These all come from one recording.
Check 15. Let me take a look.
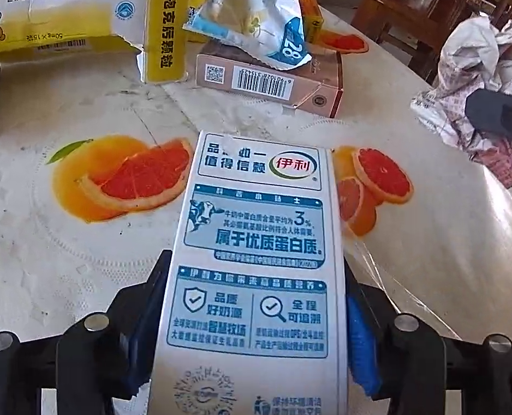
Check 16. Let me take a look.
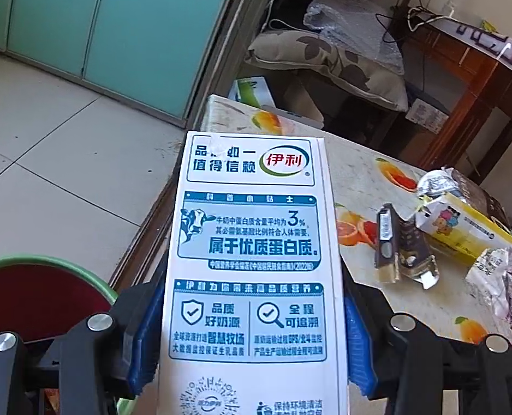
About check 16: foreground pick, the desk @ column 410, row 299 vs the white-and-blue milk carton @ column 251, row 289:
white-and-blue milk carton
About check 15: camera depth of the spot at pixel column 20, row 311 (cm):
10.3
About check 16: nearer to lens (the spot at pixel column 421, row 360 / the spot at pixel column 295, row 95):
spot at pixel column 421, row 360
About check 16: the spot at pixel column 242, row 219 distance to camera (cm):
10.0
